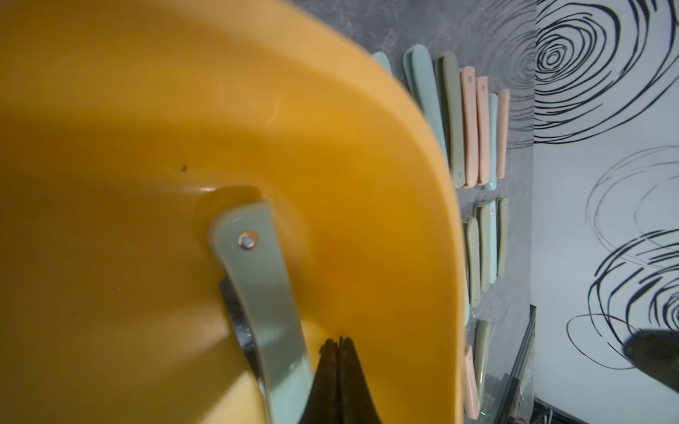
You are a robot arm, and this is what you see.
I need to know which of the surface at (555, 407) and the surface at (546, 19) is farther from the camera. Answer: The surface at (555, 407)
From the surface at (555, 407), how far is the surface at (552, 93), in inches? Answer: 29.1 inches
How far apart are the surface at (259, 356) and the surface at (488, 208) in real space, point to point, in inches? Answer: 10.4 inches
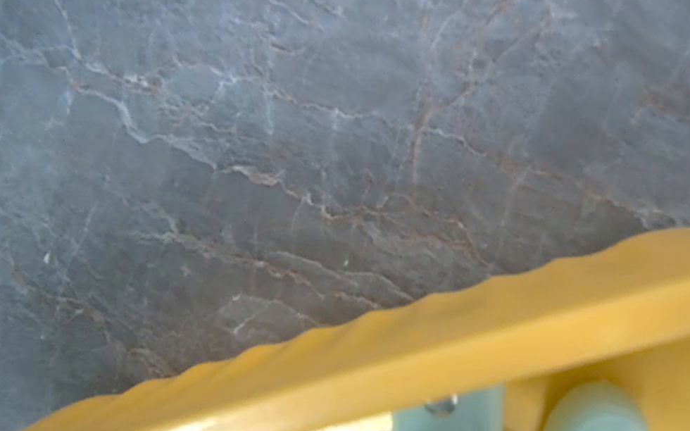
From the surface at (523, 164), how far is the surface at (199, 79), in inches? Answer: 3.5 inches
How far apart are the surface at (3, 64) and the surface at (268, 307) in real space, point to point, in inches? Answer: 3.8 inches
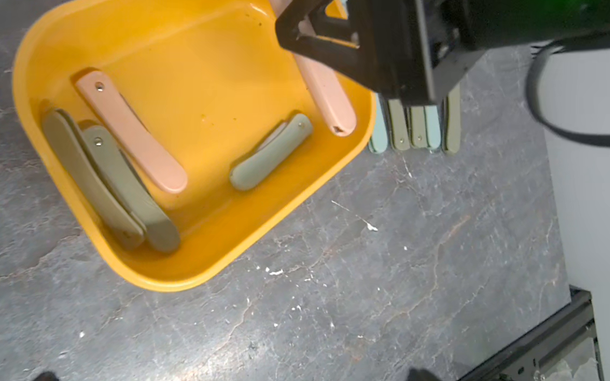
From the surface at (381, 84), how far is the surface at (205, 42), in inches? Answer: 6.9 inches
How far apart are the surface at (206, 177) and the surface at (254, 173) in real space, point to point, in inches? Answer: 1.6 inches
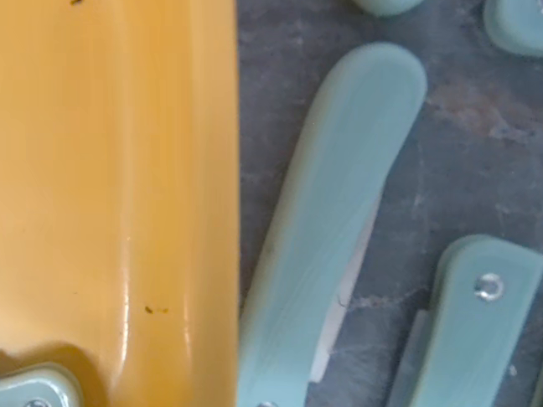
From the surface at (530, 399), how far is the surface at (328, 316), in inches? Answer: 2.4 inches
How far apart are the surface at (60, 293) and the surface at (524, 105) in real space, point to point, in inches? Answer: 4.8 inches
